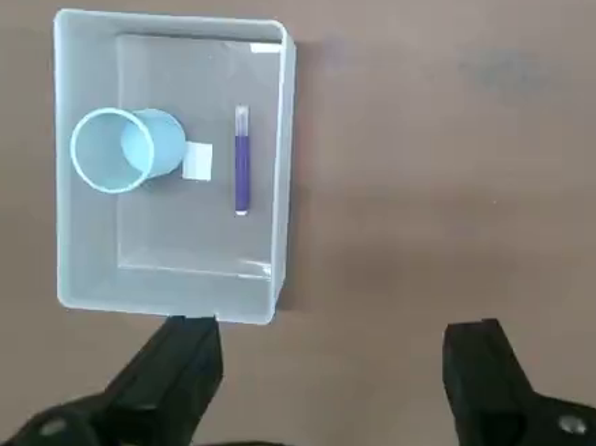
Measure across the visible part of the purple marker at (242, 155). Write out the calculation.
Real size: about 13.2 cm
Edge pixels: (242, 106), (242, 214)
Apparent size = 214 - 106 = 108 px
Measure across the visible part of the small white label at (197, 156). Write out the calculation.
Real size: about 4.6 cm
Edge pixels: (197, 143), (197, 180)
Apparent size = 180 - 143 = 37 px
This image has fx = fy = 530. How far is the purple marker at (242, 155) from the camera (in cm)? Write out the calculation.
Depth = focal length * real size / apparent size = 530 * 13.2 / 108 = 64.8 cm
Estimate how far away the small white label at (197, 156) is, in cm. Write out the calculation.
Depth = focal length * real size / apparent size = 530 * 4.6 / 37 = 65.9 cm
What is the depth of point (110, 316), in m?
0.68
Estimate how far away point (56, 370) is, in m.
0.70
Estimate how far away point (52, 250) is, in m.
0.68
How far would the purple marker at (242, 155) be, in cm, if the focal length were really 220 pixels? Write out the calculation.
Depth = focal length * real size / apparent size = 220 * 13.2 / 108 = 26.9 cm
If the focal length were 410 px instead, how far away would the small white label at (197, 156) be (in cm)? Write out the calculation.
Depth = focal length * real size / apparent size = 410 * 4.6 / 37 = 51.0 cm
